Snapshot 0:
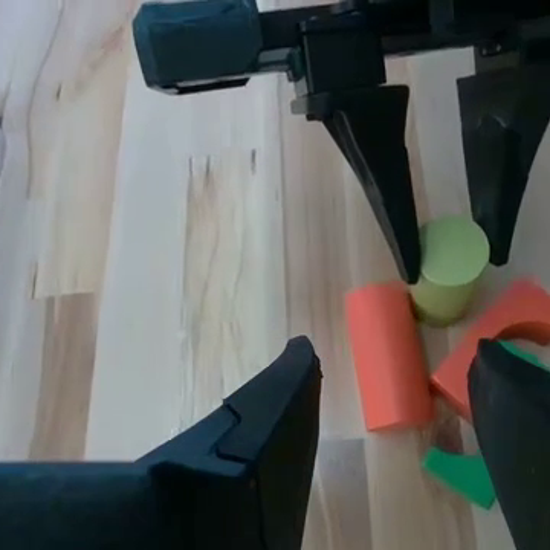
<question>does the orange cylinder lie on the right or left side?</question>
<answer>right</answer>
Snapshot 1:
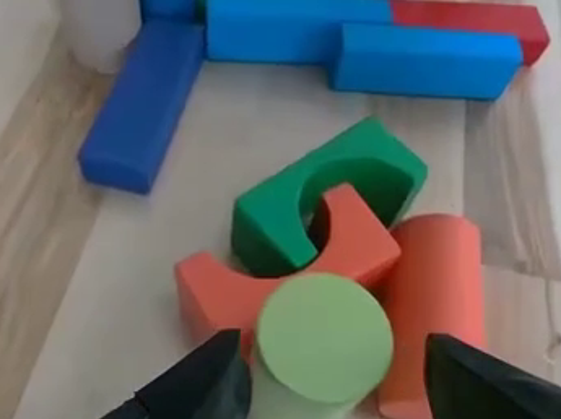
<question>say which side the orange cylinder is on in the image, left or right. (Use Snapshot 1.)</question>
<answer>right</answer>
